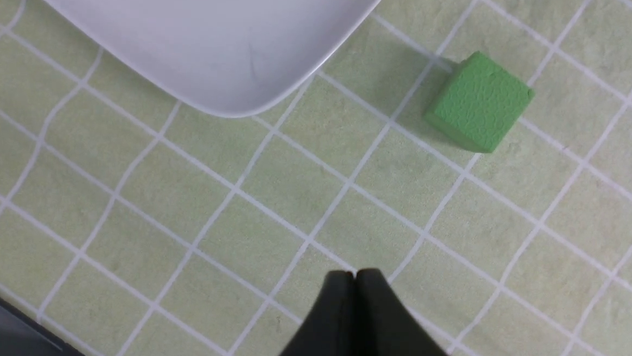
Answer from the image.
For this image, determine the depth of pixel 179,253. Report lengths in millimeters. No need to be exact.
Pixel 179,253 sits about 270 millimetres away.
How far back from the lens is pixel 143,104, in millimeters? No need to be exact.
268 millimetres, roughly.
I'm wondering how far pixel 143,104 is from pixel 467,82. Report lengths in millimeters. No need to be exact.
Somewhere around 167 millimetres.
Does pixel 132,24 fall at a range of less than 110 millimetres from the camera?
no
Tell me the distance between the camera and pixel 527,235. Report lengths in millimeters. No need to be exact.
265 millimetres from the camera.
Report the depth value at pixel 15,67. Report lengths in millimeters. No need to be exact.
269 millimetres.
Depth reading at pixel 467,82, in millimeters? No need to be exact.
229 millimetres from the camera.
